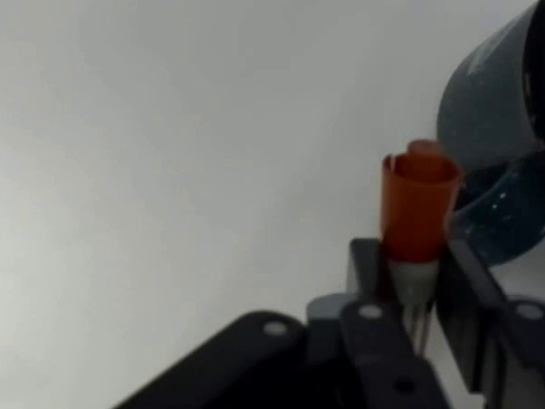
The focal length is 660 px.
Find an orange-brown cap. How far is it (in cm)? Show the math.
Location: (421, 173)
Opposite edges: (416, 261), (423, 139)
Size in the image = √((423 − 416)² + (261 − 139)²) = 122 px
Physical size ≈ 3.0 cm
Distance = focal length × physical size / size in the image = 660 × 3.0 / 122 = 16.2 cm
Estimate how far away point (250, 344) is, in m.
0.114
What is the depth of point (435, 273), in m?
0.166
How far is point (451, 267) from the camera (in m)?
0.153
